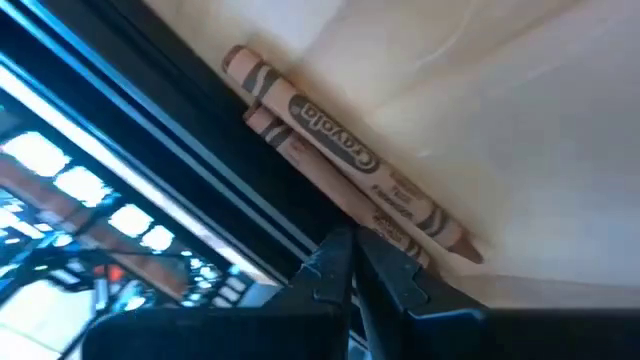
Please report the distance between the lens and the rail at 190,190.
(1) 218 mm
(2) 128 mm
2
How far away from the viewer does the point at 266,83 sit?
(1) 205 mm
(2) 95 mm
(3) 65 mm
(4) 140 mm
2
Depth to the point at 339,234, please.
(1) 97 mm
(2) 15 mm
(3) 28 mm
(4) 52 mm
1
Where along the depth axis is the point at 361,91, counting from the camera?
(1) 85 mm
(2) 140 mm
1
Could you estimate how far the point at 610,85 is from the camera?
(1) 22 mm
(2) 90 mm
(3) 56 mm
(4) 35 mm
3
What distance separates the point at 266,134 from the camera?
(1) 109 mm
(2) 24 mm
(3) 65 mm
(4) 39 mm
1
